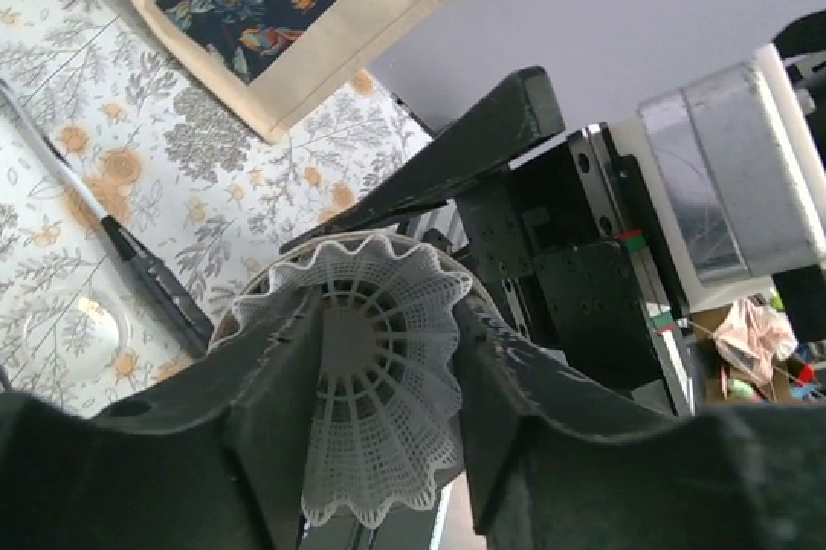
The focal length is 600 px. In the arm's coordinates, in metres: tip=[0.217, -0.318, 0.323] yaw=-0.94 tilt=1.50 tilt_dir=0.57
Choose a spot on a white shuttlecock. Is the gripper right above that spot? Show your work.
White shuttlecock: pixel (387, 404)
Going straight down, the gripper lands at: (383, 302)
Error right in the image ~ 0.010 m
Error up in the image ~ -0.021 m
Image right, in the arm's axes = (cos(yaw), sin(yaw)) = (cos(-0.94), sin(-0.94)) = (0.590, -0.808)
Image up, in the arm's axes = (-sin(yaw), cos(yaw)) = (0.808, 0.590)
Move = error right * image right + error up * image up = 0.010 * (0.590, -0.808) + (-0.021) * (0.808, 0.590) = (-0.011, -0.020) m
New position = tip + move = (0.217, -0.318) + (-0.011, -0.020) = (0.206, -0.338) m
Distance to move = sqrt((-0.011)**2 + (-0.020)**2) = 0.023 m
Lined up (within 0.02 m)? 0.023 >= 0.02, so no
